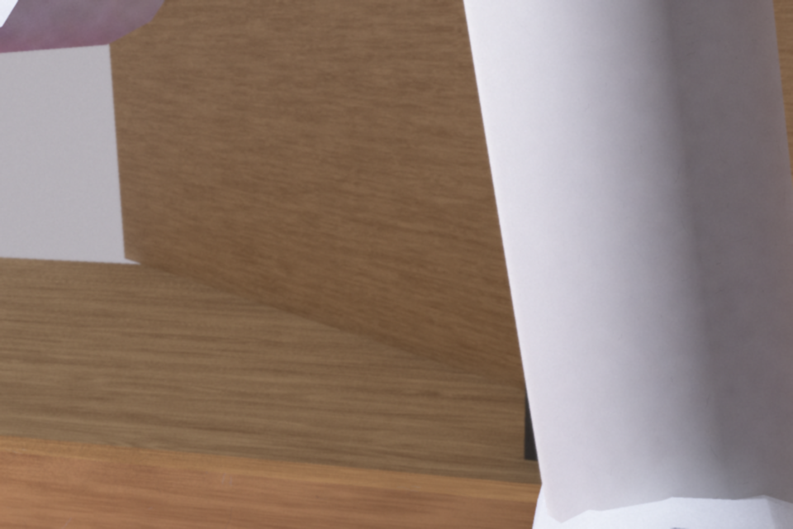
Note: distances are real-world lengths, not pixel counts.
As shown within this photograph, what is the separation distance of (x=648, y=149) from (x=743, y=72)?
0.097 feet

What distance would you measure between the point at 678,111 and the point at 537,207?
0.141 ft

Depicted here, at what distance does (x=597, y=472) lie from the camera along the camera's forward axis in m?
0.280

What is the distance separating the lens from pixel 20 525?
22.91 inches

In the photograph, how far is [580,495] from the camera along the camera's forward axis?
11.36 inches

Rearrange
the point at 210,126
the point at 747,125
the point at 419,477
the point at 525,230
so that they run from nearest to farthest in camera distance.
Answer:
the point at 747,125 < the point at 525,230 < the point at 419,477 < the point at 210,126

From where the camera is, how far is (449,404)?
126.10 inches

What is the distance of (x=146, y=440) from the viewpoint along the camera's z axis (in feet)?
9.719

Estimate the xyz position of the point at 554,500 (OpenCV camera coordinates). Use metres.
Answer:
(0.045, 0.067, 0.302)

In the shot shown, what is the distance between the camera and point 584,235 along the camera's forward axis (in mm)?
264

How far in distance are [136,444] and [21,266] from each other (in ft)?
7.735

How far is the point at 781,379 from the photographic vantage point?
27.0 centimetres

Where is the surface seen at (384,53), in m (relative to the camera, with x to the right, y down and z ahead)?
(-0.040, -0.699, 3.526)

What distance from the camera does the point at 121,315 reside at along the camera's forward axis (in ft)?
13.703

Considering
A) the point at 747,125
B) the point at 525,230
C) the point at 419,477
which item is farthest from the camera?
the point at 419,477

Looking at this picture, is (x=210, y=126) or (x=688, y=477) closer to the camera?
(x=688, y=477)

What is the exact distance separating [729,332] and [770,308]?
0.013 metres

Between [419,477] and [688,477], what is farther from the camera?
[419,477]

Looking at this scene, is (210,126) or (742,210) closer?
(742,210)

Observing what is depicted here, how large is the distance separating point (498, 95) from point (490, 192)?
9.905 feet

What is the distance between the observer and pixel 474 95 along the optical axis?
3257mm

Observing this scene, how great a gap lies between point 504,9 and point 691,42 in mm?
46

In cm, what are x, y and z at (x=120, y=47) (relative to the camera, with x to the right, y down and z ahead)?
(-125.2, -98.2, 482.3)
